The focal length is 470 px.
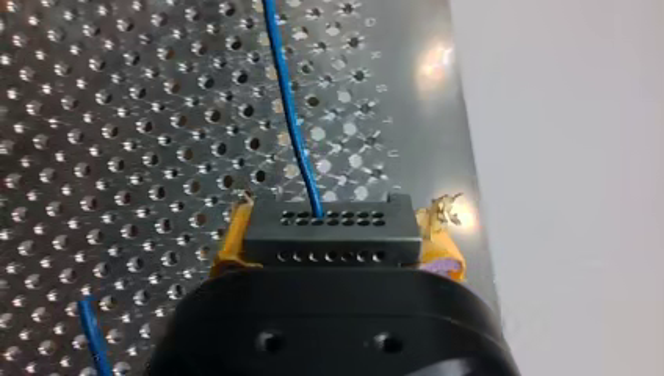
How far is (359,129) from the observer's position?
28.5 cm

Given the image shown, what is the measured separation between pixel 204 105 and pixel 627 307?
293 millimetres

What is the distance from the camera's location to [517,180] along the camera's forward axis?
29.3 cm

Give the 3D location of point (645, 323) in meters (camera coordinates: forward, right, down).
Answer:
(0.301, 0.202, 0.083)

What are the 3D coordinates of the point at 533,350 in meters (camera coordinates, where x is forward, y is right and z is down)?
(0.297, 0.128, 0.099)

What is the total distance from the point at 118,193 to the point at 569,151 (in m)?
0.28

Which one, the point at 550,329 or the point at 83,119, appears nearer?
the point at 83,119

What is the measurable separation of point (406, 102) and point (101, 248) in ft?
0.66

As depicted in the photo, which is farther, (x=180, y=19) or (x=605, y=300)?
(x=605, y=300)

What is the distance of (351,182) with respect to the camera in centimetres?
28.5

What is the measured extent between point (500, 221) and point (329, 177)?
0.361 ft

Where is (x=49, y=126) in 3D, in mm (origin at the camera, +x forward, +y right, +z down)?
(275, -164, -39)

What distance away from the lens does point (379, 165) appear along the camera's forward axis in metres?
0.29

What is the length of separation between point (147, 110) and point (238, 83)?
56 mm

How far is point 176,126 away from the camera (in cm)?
27.9

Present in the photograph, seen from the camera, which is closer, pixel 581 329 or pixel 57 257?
pixel 57 257

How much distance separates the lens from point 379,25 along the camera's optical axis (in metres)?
0.28

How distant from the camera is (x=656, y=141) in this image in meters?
0.30

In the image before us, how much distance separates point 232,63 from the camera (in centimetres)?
28.0

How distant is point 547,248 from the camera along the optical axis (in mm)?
295

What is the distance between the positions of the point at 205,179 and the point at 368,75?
0.382 ft
